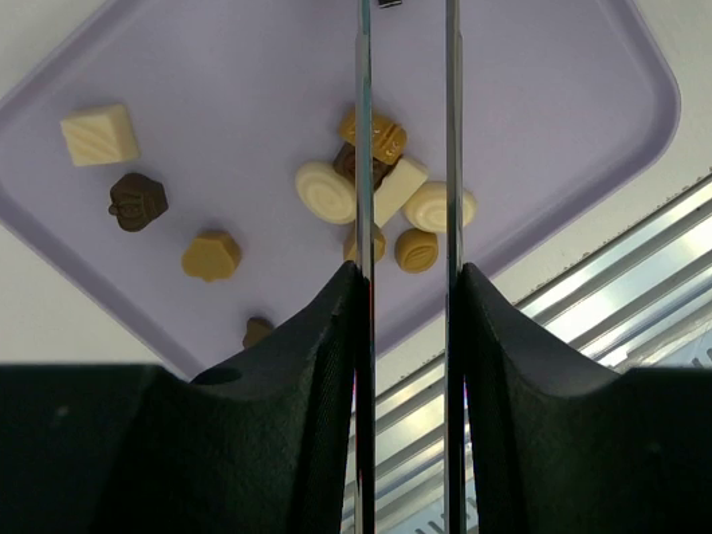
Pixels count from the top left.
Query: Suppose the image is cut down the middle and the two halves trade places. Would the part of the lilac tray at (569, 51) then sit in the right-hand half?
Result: no
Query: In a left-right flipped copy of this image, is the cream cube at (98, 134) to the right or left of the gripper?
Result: right
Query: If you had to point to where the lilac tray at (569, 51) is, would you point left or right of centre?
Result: right
